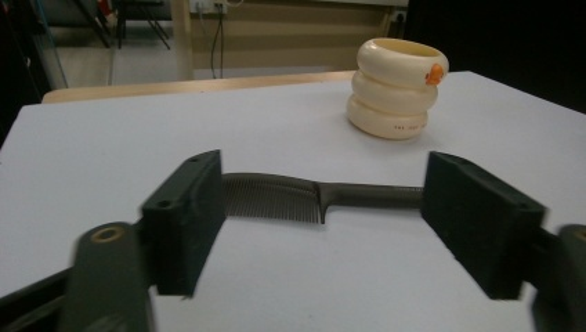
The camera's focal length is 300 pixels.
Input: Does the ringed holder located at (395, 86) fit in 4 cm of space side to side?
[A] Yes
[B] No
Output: B
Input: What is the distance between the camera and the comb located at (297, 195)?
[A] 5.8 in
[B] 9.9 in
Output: B
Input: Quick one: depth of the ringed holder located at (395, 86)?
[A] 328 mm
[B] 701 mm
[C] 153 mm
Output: A
